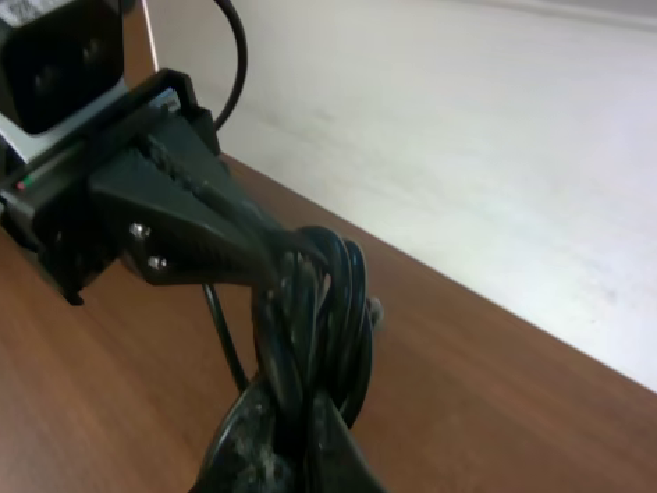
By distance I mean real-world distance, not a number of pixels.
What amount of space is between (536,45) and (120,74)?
0.44 meters

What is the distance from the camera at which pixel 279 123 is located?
802mm

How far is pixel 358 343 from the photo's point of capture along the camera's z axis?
0.12m

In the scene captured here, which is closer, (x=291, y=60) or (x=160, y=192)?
(x=160, y=192)

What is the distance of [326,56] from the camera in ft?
2.17

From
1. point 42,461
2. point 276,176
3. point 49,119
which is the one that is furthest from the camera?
point 276,176

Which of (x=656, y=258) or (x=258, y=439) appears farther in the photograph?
(x=656, y=258)

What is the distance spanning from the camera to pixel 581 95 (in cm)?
46.2

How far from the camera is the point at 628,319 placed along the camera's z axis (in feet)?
1.74

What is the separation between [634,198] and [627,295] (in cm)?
11.6

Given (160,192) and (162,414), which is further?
(162,414)

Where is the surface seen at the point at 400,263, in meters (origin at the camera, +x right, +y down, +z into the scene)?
(0.109, 0.027, 0.709)

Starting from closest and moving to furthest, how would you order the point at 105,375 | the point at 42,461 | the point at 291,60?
the point at 42,461 < the point at 105,375 < the point at 291,60

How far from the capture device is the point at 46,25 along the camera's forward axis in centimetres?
12.5

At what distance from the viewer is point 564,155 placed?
1.635 feet

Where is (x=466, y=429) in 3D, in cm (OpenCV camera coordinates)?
(14.9, 19.8, 49.9)

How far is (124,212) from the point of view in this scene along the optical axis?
0.17 m

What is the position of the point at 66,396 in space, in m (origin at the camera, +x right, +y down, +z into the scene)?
(-0.304, 0.173, 0.500)

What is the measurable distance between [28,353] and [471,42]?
2.130 ft

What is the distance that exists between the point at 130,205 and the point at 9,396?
1.589 ft

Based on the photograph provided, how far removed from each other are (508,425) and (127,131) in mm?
494

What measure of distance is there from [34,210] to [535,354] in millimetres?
583

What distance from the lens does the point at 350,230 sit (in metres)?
0.77
